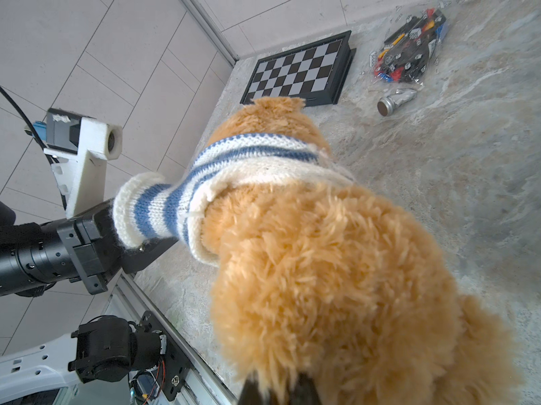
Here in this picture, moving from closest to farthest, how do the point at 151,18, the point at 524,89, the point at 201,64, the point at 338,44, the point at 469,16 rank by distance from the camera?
the point at 524,89, the point at 469,16, the point at 338,44, the point at 151,18, the point at 201,64

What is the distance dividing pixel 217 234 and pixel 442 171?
320 mm

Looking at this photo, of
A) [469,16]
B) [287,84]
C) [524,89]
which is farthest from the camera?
[287,84]

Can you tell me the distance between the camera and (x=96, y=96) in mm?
590

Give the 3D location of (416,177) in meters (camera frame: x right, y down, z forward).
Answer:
(0.205, -0.032, 0.319)

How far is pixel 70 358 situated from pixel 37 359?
0.04 meters

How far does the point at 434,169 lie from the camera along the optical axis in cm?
31.0

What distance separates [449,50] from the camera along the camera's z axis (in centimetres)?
36.6

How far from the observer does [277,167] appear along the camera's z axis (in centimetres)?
11.7

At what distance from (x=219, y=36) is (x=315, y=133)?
77.3 cm

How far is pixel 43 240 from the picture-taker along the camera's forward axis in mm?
207

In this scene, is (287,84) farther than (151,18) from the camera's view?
No

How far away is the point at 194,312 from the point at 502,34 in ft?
2.15

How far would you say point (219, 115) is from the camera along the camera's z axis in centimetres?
70.8

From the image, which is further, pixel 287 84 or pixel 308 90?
pixel 287 84

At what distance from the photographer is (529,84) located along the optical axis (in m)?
0.29

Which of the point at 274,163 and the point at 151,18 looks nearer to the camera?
the point at 274,163

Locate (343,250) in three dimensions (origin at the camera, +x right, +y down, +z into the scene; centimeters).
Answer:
(2.4, 1.5, 7.5)

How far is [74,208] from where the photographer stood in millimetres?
203

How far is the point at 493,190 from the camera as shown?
0.27 meters

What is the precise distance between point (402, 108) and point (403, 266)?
375 mm

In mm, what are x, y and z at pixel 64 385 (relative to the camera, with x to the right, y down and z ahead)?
(-304, 252, 324)

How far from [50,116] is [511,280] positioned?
452 mm
